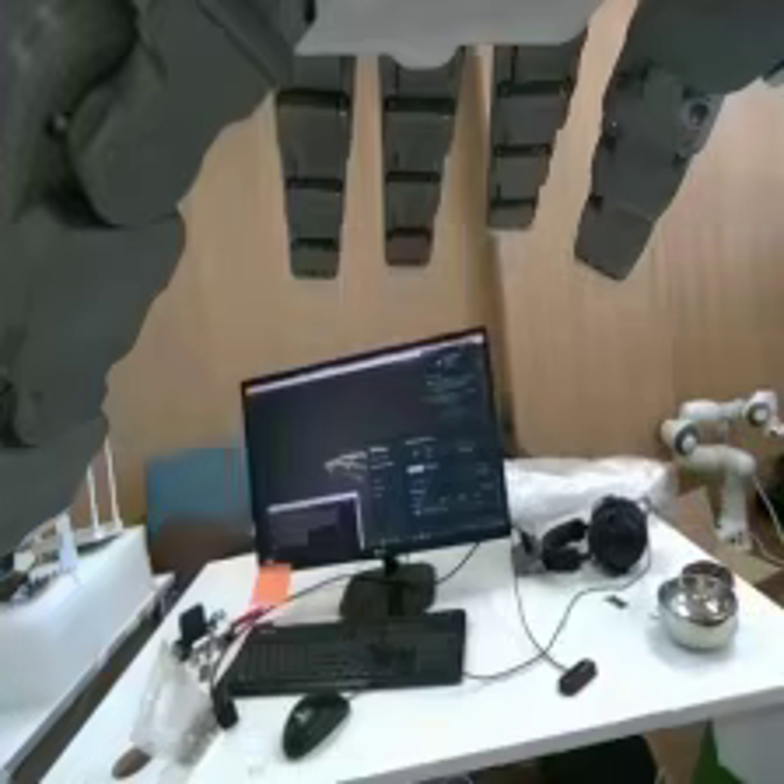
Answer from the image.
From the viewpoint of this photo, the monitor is 100.3 cm away.
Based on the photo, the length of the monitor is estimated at 52.9 cm.
